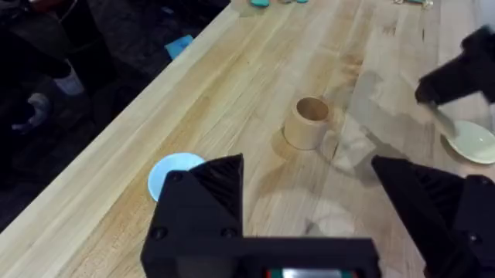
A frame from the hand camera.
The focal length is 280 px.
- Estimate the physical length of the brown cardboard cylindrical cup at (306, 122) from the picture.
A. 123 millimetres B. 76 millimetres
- B. 76 millimetres
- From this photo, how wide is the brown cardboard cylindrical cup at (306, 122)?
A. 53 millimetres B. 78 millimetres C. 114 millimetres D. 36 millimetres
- A. 53 millimetres
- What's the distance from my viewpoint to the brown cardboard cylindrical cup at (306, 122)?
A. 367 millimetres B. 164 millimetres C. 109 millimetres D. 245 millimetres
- A. 367 millimetres
